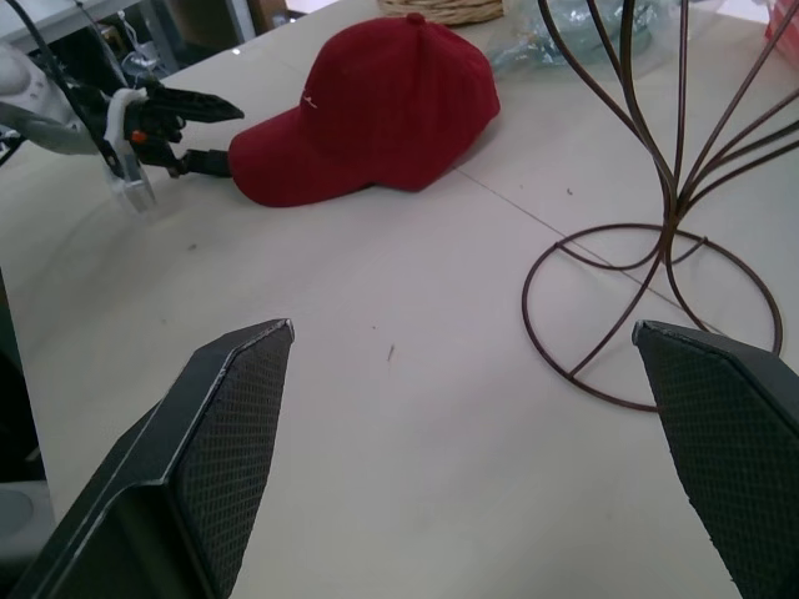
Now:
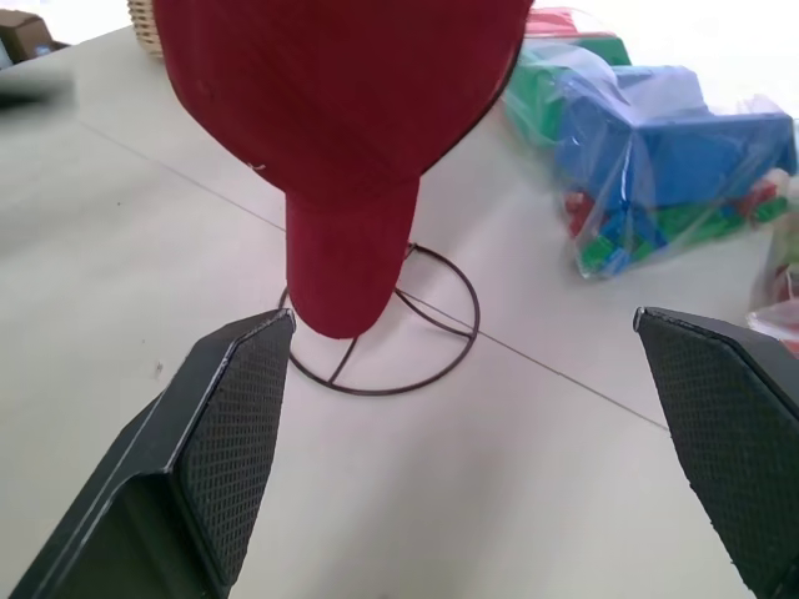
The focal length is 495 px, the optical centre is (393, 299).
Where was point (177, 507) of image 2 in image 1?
on the gripper
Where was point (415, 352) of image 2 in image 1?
hidden
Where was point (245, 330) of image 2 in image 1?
on the gripper
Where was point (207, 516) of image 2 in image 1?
on the gripper
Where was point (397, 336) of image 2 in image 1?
hidden
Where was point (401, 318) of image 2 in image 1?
hidden
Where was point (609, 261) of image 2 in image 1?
out of view
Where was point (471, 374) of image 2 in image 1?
hidden
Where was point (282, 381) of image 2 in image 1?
on the gripper
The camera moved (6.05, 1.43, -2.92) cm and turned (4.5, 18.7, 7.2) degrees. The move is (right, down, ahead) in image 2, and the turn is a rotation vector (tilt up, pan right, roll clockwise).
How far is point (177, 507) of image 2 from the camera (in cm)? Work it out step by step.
In image 1: it moves with the camera, so can't triangulate
Estimated depth ≈ 5.9 cm
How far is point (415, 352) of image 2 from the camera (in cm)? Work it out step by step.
In image 1: hidden, so can't triangulate
Estimated depth ≈ 35.9 cm
